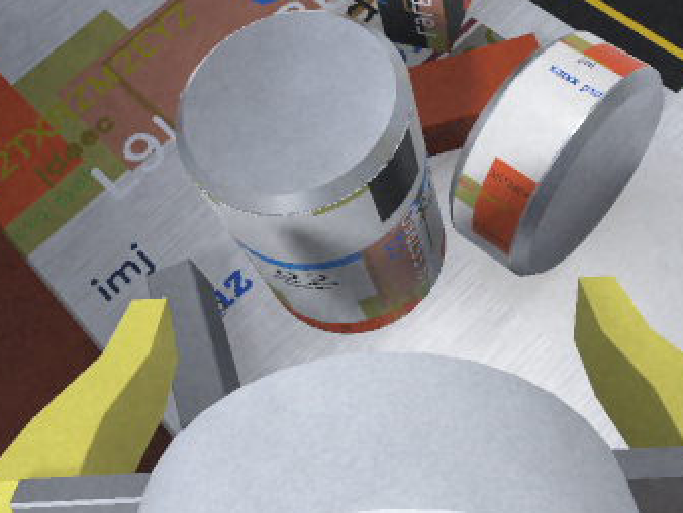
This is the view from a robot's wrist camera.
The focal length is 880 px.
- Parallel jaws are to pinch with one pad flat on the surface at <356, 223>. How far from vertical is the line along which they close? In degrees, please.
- About 90 degrees
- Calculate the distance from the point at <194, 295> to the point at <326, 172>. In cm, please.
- About 10.6cm
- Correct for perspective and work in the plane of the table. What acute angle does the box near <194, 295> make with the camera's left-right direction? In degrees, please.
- About 72 degrees
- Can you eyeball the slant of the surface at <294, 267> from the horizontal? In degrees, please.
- About 90 degrees
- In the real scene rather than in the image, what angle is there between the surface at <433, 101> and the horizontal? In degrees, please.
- About 0 degrees
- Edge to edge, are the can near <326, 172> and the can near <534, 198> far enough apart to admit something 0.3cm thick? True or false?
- True
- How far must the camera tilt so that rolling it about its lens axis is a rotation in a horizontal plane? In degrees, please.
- About 27 degrees
